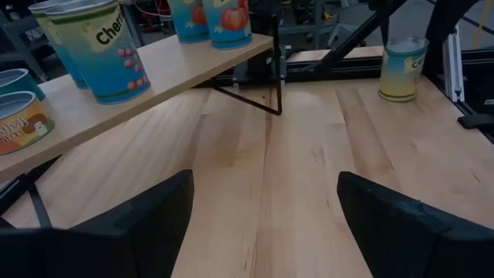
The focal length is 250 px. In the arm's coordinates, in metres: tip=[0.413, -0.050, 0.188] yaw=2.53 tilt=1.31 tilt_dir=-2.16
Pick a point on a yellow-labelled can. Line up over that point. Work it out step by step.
Yellow-labelled can: pixel (401, 69)
Where the gripper would land: below the picture
Error right in the picture ≈ 0.251 m
Error up in the picture ≈ 0.352 m
Picture right, in the arm's axes = (cos(yaw), sin(yaw)) = (cos(2.53), sin(2.53)) = (-0.819, 0.574)
Picture up, in the arm's axes = (-sin(yaw), cos(yaw)) = (-0.574, -0.819)
Move = error right × picture right + error up × picture up = 0.251 × (-0.819, 0.574) + 0.352 × (-0.574, -0.819) = (-0.408, -0.144) m
Goal = tip + move = (0.413, -0.050) + (-0.408, -0.144) = (0.005, -0.194) m
Distance to move = √((-0.408)² + (-0.144)²) = 0.433 m
Lined up before the move (within 0.02 m)? 0.433 ≥ 0.02, so no
